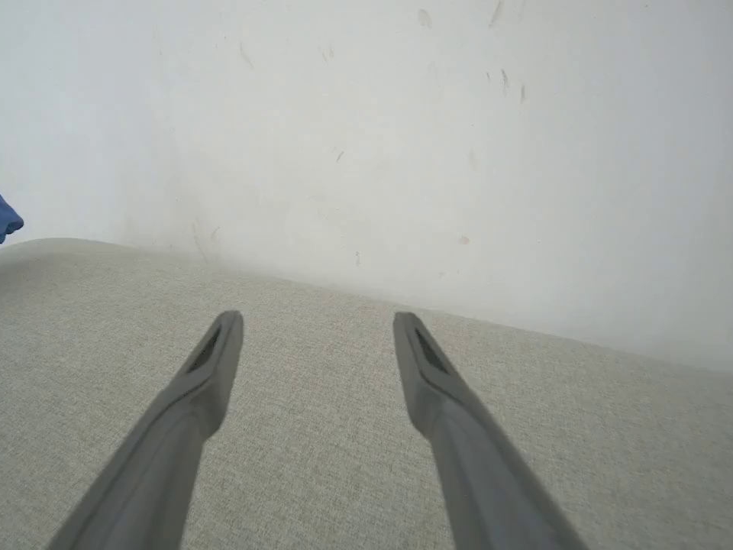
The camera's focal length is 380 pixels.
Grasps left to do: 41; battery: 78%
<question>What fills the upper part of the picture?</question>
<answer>It is a white wall with some marks on it.</answer>
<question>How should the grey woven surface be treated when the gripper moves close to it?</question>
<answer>Gently, without snagging the fabric.</answer>
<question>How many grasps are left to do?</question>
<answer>There are 41 grasps left to do.</answer>
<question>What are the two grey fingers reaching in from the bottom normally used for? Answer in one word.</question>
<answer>Gripping</answer>
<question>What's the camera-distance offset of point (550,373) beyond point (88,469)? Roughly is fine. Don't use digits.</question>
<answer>Twelve centimetres.</answer>
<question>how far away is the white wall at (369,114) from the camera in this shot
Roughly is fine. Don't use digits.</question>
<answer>Forty-two centimetres.</answer>
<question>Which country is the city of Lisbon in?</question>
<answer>Lisbon is in Portugal.</answer>
